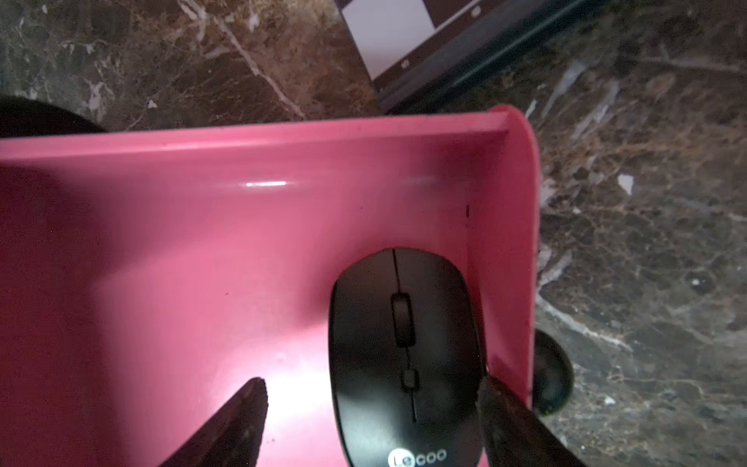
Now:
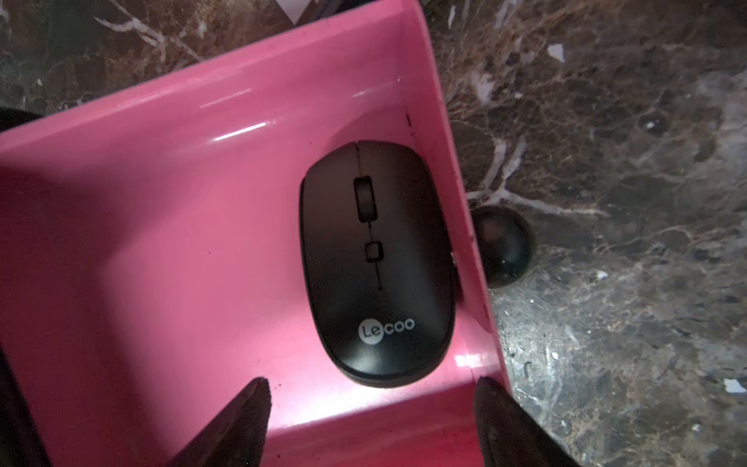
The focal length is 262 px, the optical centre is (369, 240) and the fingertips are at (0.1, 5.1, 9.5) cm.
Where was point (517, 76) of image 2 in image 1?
[580, 192]
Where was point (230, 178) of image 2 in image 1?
[262, 220]
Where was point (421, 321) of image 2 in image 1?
[453, 453]
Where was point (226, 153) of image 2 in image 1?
[260, 197]
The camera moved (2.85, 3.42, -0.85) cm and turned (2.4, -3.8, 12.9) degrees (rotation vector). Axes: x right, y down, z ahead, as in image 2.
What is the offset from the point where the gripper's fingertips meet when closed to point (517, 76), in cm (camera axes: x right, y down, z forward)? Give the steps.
Same point in image 1: (580, 192)
Lens distortion: small
Corrected for the turn = (580, 192) rotated by (-2.4, 3.8, -12.9) degrees = (592, 151)
Disparity in x = 592 - 517 = 75 px
Pixels from centre = 592 - 369 = 223 px
Depth = (focal length × move right - pixels from centre × move ahead) / disparity = (262 × 2.85 - 223 × (-0.85)) / 75 = (746.7 - (-189.55)) / 75 = 936.25 / 75 = 12.5 cm
Right of the camera ≈ 7.1 cm
Down from the camera ≈ -7.3 cm
Offset = (right, down, depth) - fingertips = (7.1, -7.3, 12.5) - (0.1, 5.1, 9.5) = (7.0, -12.4, 3.0) cm
Would closing now pinch that exact spot? no
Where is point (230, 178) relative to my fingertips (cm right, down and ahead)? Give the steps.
Same point in image 1: (262, 220)
Lens distortion: small
Corrected for the turn = (262, 220) rotated by (-2.4, 3.8, -12.9) degrees = (281, 253)
Disparity in y = 253 - 178 = 75 px
Pixels from centre = 253 - 240 = 13 px
Depth = (focal length × move down - pixels from centre × move ahead) / disparity = (262 × 3.42 - 13 × (-0.85)) / 75 = (896.04 - (-11.05)) / 75 = 907.09 / 75 = 12.1 cm
Right of the camera ≈ -6.5 cm
Down from the camera ≈ -2.7 cm
Offset = (right, down, depth) - fingertips = (-6.5, -2.7, 12.1) - (0.1, 5.1, 9.5) = (-6.6, -7.8, 2.6) cm
Would closing now pinch that exact spot? no
